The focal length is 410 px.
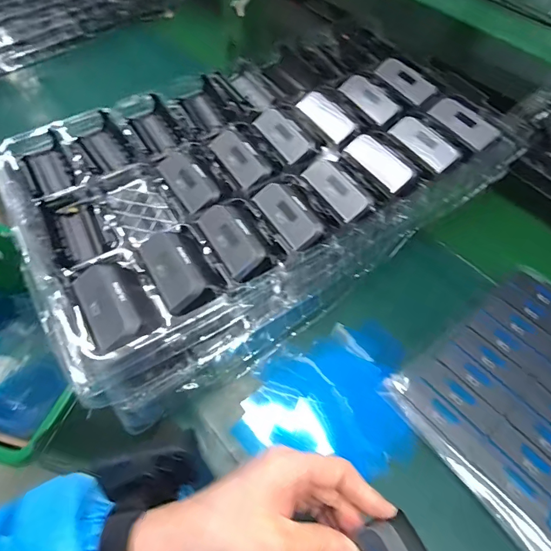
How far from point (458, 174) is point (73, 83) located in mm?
713

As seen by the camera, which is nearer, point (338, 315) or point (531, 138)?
point (338, 315)

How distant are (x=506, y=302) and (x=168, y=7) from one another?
78.4cm

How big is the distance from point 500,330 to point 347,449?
19.7 centimetres

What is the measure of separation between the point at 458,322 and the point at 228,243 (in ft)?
0.831

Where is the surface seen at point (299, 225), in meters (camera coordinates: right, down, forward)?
(0.022, -0.045, 0.368)

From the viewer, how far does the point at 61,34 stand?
68.9 cm

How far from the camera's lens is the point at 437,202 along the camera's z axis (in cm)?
42.2

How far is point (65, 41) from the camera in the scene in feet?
2.288

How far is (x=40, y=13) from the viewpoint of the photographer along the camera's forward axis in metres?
0.650

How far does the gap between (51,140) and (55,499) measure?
0.349 meters

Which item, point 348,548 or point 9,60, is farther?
point 9,60

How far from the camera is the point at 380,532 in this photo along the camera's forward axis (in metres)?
0.247

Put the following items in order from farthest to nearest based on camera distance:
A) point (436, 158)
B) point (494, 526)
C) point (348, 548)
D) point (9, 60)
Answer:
point (9, 60)
point (436, 158)
point (494, 526)
point (348, 548)

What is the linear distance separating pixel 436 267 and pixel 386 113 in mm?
181

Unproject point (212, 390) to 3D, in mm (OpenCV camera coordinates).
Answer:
(-60, 110, 395)

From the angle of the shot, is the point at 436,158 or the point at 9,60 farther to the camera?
the point at 9,60

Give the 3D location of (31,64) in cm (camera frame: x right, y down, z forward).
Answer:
(-41.7, -36.1, 68.7)

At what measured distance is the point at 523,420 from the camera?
14.61 inches

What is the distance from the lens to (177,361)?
14.56 inches

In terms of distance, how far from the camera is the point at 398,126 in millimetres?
441

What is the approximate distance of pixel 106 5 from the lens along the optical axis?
702 mm

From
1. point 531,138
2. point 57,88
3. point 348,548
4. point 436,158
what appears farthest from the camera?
point 57,88
